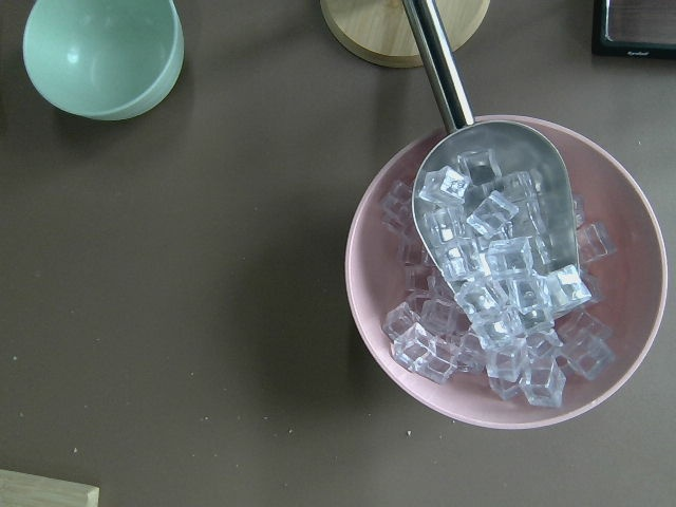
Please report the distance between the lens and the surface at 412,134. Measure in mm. 421
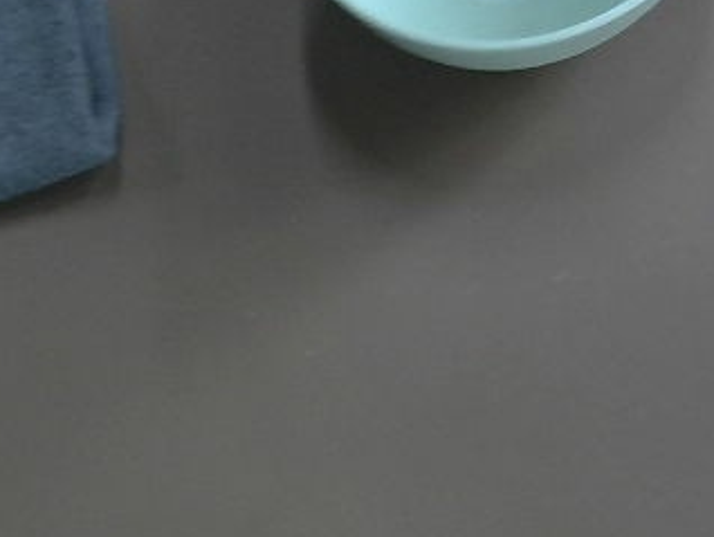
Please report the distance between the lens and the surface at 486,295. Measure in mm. 326
